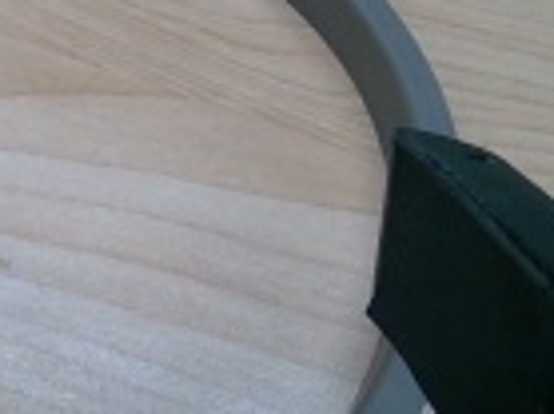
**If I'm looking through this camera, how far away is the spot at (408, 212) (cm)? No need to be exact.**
approximately 10 cm

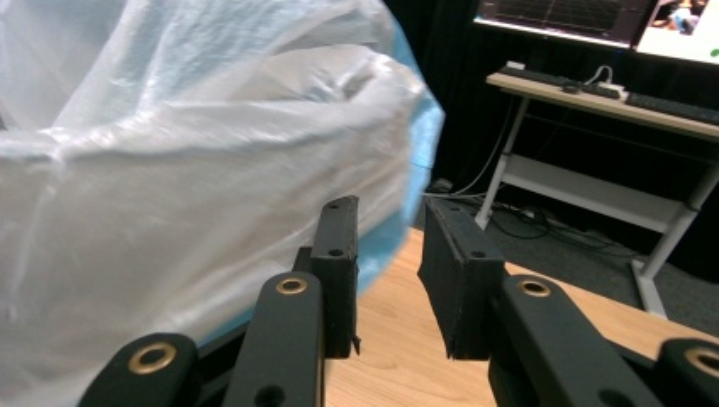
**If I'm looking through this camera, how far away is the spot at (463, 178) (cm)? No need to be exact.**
approximately 206 cm

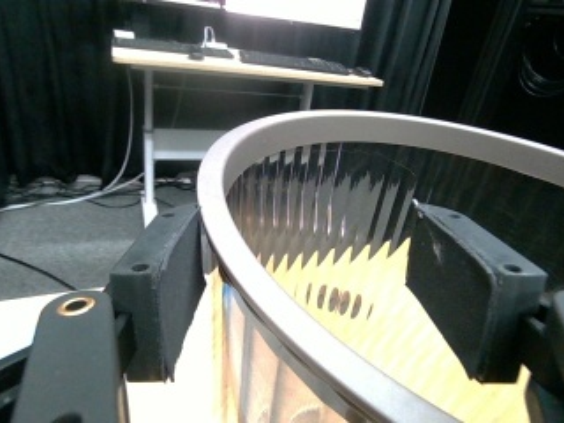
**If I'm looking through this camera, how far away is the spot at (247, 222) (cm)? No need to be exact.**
approximately 19 cm

